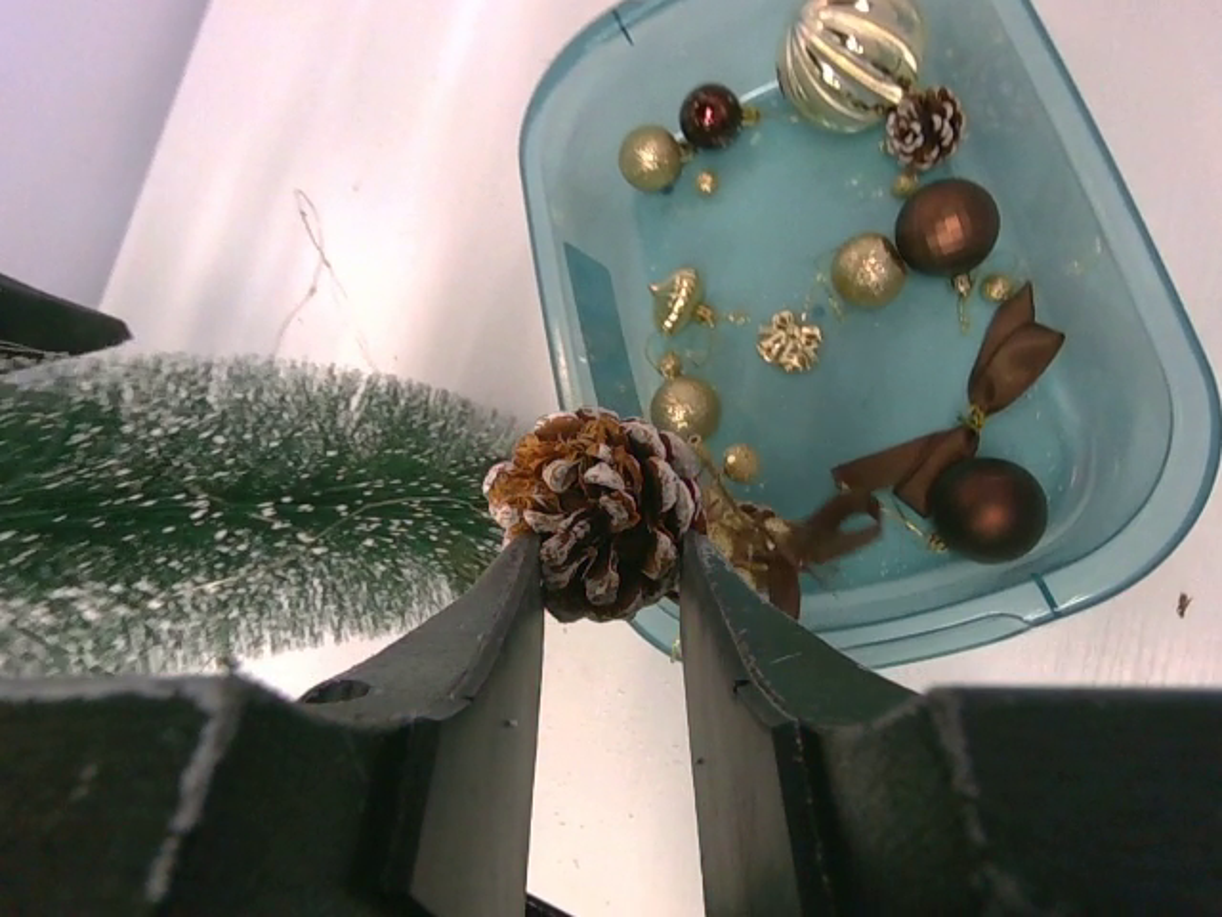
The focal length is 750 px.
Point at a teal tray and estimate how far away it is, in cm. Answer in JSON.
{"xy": [1114, 430], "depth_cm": 33.7}
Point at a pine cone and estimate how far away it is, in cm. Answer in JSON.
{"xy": [604, 486], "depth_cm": 13.9}
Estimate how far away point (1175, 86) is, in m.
0.361
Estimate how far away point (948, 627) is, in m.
0.281
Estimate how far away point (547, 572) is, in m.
0.136
